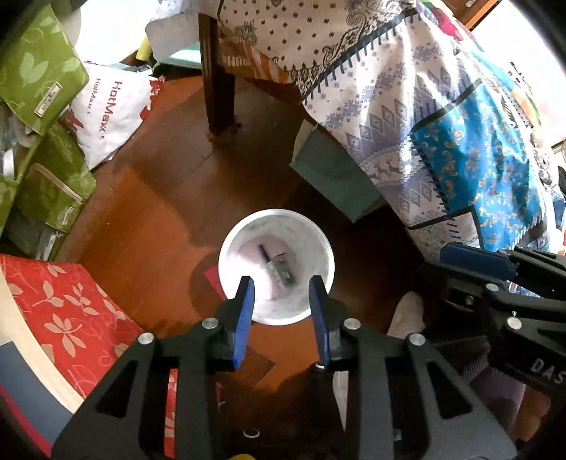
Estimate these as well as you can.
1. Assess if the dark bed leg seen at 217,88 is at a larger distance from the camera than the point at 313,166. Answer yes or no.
no
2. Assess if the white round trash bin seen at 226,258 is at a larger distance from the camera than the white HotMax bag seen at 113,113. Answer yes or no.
no
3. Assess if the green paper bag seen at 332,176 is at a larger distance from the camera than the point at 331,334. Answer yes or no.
yes
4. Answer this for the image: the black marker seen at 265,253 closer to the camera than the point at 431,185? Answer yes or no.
no
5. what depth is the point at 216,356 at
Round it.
6 cm
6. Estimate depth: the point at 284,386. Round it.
47 cm
